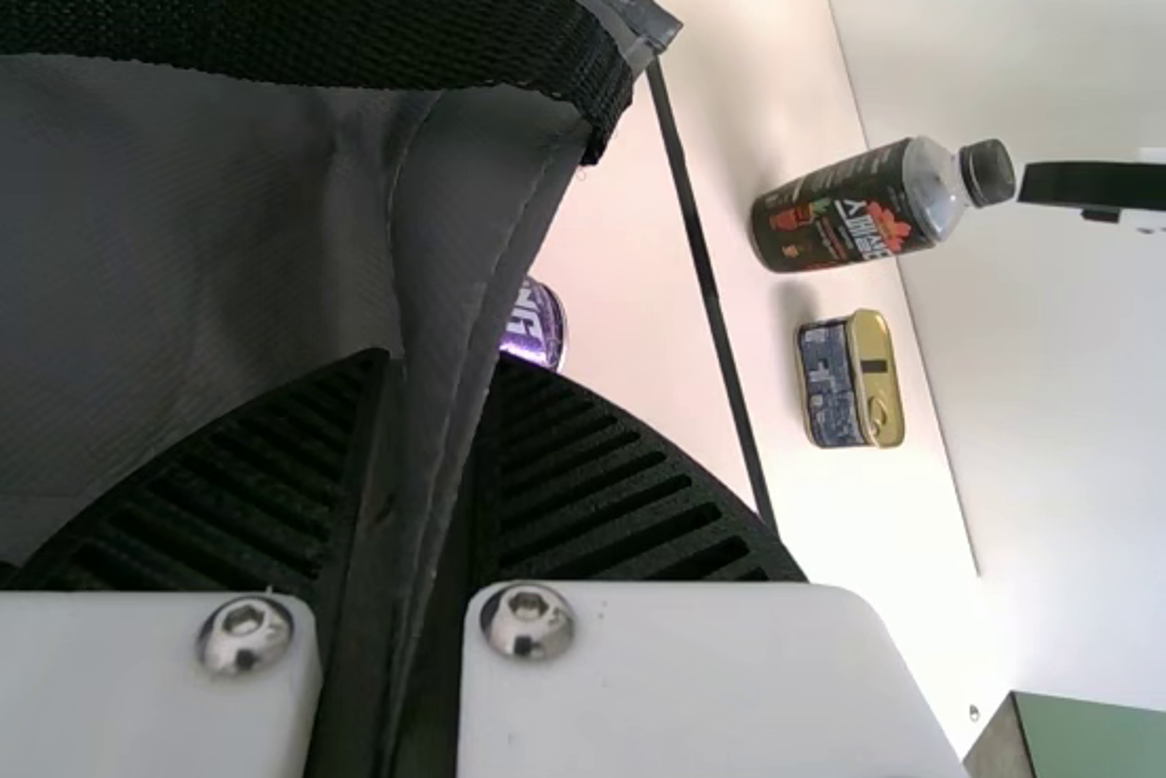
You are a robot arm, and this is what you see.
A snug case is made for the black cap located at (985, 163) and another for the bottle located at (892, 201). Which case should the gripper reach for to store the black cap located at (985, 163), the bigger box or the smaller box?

The smaller box.

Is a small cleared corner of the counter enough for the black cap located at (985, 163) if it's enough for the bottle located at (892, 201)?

Yes.

